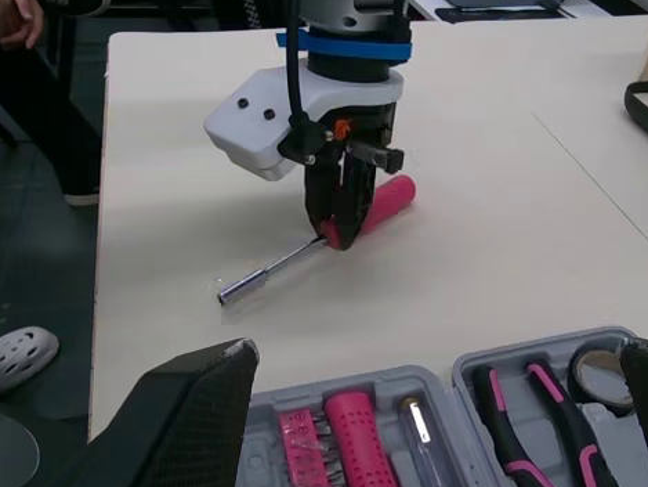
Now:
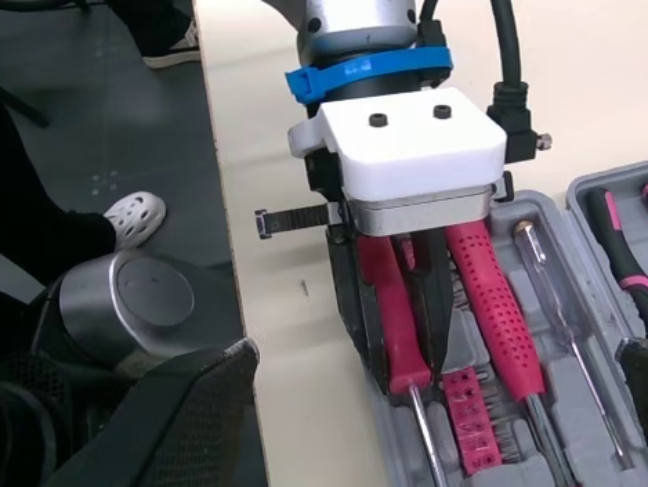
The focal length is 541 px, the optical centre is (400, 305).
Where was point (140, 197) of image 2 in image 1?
[30, 332]
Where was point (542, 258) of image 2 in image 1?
[426, 438]
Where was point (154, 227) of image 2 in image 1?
[40, 365]
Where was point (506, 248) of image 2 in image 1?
[390, 425]
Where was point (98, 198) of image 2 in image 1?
out of view
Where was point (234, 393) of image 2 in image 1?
on the gripper
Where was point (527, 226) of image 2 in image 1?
[412, 403]
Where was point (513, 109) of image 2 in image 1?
moved
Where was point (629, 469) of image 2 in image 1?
out of view
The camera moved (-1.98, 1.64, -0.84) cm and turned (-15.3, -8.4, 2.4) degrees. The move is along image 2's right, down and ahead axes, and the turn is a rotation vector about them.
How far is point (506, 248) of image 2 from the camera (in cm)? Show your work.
In image 1: (390, 425)
Lens distortion: small
Corrected for the turn = (390, 425) rotated by (15.3, 8.4, -2.4) degrees = (471, 277)
Shift in x = 471 - 506 = -35 px
Pixels from centre = 471 - 400 = 71 px
Depth = (focal length * move right - pixels from centre * move ahead) / shift = (541 * (-1.98) - 71 * (-0.84)) / (-35) = (-1071.18 - (-59.64)) / (-35) = -1011.54 / (-35) = 28.9 cm
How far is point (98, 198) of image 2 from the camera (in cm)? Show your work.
In image 1: out of view, so can't triangulate
Estimated depth ~ 118.7 cm
